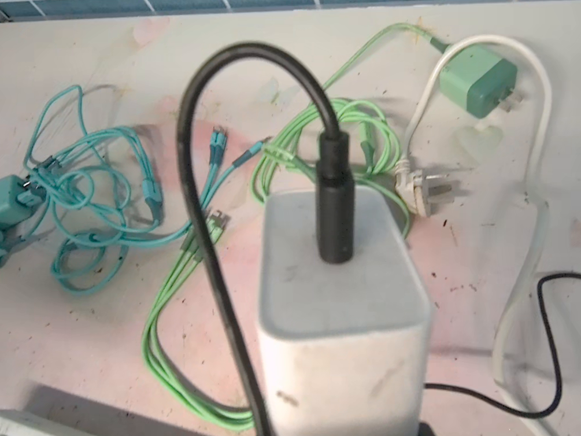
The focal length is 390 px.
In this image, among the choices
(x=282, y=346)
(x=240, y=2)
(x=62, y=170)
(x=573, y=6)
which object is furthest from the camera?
(x=240, y=2)

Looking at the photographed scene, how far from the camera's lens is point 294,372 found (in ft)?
0.21

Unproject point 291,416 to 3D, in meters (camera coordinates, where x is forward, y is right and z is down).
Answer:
(0.070, 0.001, 0.033)

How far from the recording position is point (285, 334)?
6.3 cm

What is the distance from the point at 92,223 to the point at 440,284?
32.1cm

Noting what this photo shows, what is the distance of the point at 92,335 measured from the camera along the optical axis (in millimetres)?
339

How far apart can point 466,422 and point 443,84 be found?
0.775 ft

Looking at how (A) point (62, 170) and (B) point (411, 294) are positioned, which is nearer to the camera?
(B) point (411, 294)

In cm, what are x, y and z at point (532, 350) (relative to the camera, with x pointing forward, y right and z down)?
(22.1, 14.8, 7.5)

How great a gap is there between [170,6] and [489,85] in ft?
1.48

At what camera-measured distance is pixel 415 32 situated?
1.195 ft

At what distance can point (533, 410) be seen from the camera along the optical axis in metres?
0.21

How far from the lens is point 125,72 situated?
0.49 m

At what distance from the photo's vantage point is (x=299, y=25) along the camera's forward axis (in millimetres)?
427

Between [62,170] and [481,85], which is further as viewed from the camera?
[62,170]

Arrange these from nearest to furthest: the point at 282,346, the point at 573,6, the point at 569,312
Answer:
the point at 282,346
the point at 569,312
the point at 573,6

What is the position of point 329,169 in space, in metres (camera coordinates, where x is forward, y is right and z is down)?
(0.071, 0.008, -0.008)

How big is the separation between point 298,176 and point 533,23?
245mm

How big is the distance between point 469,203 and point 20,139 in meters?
0.50

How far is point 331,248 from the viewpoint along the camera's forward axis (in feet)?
0.24

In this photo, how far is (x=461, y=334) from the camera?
239 mm

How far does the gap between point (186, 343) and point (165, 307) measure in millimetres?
37
